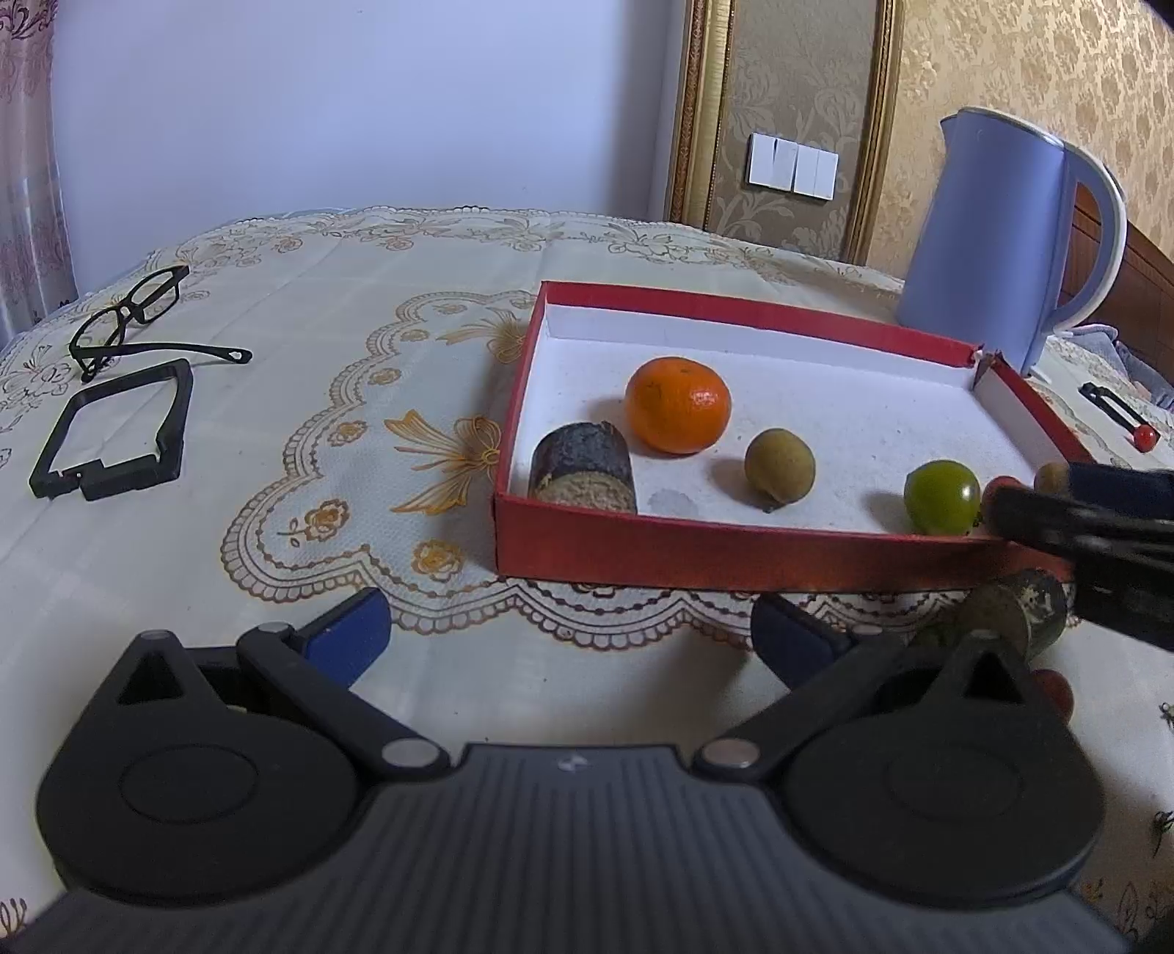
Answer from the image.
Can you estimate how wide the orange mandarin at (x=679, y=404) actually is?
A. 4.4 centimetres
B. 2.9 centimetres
A
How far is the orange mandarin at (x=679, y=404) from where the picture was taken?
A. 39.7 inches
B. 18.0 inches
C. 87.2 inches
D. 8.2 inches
D
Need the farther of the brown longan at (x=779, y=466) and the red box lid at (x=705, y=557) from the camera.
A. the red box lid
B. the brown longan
B
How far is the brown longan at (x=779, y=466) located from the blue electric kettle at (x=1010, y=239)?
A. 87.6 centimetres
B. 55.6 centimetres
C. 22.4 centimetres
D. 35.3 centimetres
D
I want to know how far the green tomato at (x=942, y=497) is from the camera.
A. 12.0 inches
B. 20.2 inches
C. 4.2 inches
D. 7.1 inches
D
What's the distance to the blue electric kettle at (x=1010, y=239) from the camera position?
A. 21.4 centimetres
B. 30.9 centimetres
B
